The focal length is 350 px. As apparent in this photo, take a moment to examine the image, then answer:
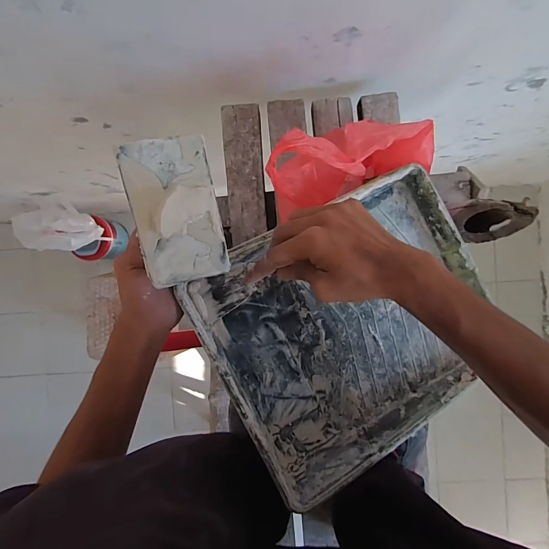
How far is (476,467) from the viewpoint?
168.0 cm

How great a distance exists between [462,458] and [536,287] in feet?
2.995

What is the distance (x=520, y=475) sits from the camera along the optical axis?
59.94 inches

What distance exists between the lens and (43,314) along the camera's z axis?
61.47 inches

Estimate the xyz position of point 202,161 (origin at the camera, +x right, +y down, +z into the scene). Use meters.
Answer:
(-0.065, -0.102, 0.311)

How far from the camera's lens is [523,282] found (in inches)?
63.31

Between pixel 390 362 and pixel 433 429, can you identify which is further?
pixel 433 429

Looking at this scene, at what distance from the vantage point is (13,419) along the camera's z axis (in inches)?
66.78

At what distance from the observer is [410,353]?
0.449 metres

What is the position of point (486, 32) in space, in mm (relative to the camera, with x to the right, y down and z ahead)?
(282, -322, 461)

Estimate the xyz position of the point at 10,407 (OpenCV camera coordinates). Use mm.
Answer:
(-1290, 651, 1691)

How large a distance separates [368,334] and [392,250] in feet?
0.561

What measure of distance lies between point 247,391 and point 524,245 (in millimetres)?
1666

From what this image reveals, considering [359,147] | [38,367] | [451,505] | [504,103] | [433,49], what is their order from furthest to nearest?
[451,505] → [38,367] → [504,103] → [433,49] → [359,147]

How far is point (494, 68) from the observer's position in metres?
0.548

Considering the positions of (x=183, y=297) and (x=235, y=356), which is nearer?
(x=183, y=297)

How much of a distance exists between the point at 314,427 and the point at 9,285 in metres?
1.756

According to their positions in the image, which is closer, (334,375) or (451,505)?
(334,375)

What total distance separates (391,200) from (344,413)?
282 mm

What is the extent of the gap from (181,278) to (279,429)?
244 millimetres

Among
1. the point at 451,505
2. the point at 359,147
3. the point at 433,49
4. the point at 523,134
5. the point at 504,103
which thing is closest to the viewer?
the point at 359,147

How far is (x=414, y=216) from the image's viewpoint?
463 millimetres

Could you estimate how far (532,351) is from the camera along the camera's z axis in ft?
0.915
